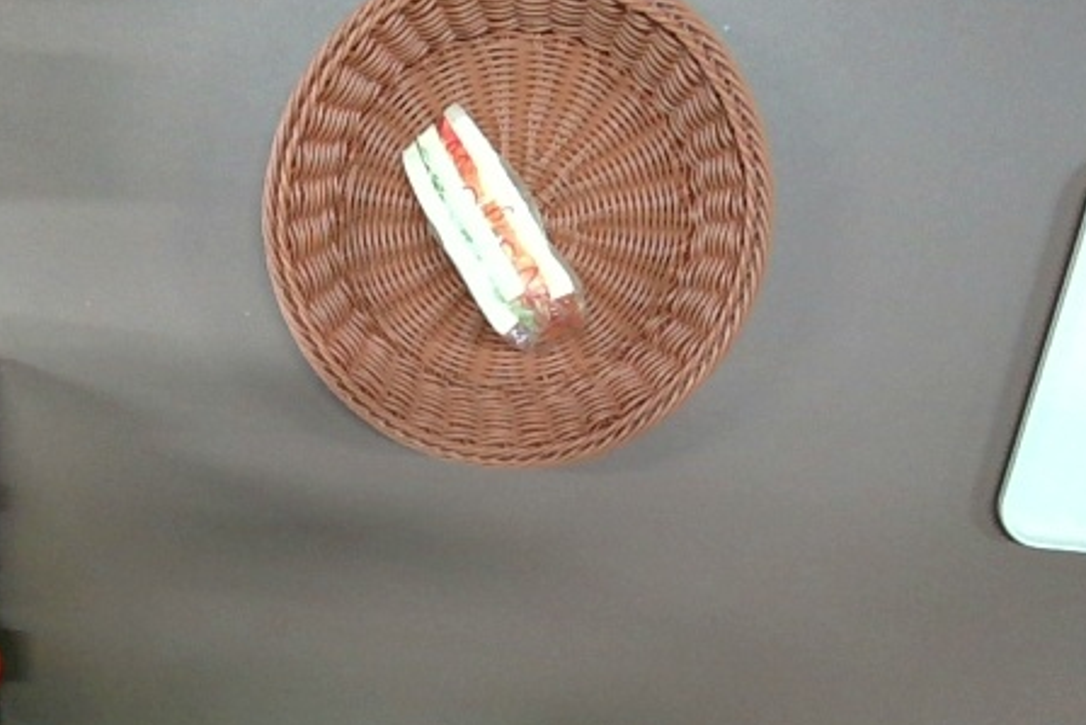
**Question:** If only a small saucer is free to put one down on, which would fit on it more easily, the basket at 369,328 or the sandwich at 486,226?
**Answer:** the sandwich

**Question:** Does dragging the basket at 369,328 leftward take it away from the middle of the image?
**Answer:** yes

